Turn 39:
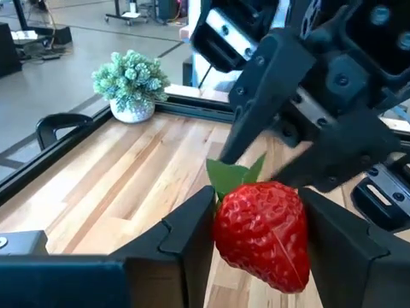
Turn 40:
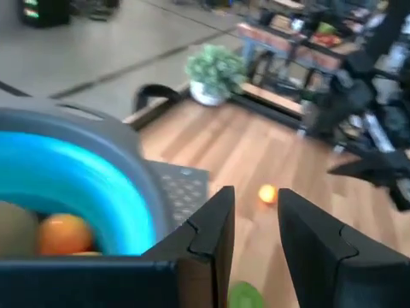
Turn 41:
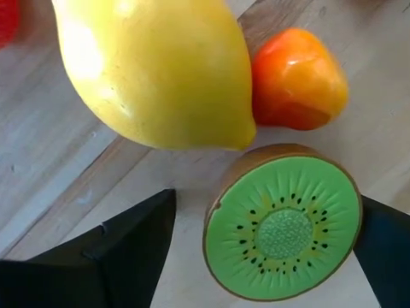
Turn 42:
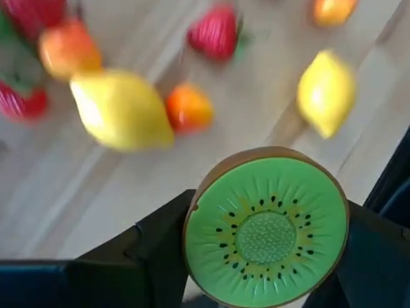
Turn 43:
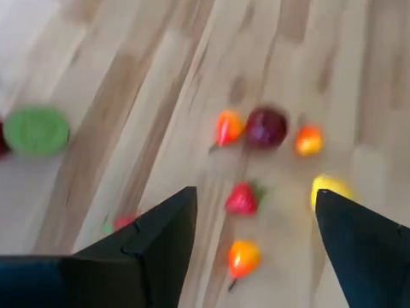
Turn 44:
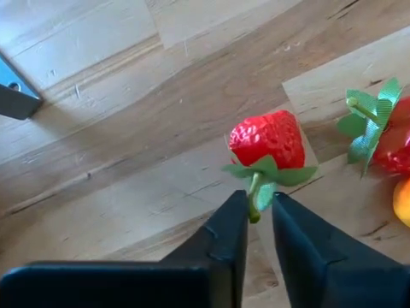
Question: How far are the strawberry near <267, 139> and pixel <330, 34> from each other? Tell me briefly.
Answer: About 7.1cm.

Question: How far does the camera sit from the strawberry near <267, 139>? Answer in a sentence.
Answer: It's 10.5cm away.

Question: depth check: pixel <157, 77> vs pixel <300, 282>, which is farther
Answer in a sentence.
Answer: The more distant is pixel <157, 77>.

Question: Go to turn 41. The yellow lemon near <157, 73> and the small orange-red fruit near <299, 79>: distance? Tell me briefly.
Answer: 3.7cm

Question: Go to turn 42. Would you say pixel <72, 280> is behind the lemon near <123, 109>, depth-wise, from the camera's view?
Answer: no

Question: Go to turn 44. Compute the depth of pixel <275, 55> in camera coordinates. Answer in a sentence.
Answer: That's 13.7cm.

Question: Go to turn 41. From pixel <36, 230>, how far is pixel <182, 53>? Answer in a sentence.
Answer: It comes to 9.1cm.

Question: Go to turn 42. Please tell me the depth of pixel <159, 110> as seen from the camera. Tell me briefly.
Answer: 16.3cm.

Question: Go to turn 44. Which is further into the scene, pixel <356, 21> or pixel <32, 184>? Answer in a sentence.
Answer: Pixel <32, 184> is deeper.

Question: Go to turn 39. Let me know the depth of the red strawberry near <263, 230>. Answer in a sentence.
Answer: Its depth is about 8.0cm.

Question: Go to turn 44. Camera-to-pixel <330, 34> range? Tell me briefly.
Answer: 13.2cm from the camera.

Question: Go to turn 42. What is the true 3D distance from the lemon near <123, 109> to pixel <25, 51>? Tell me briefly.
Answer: 5.6cm

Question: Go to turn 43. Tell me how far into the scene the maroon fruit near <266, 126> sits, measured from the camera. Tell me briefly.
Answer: Roughly 28.1cm.

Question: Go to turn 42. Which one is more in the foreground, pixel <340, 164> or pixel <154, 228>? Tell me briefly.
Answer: Should be pixel <154, 228>.

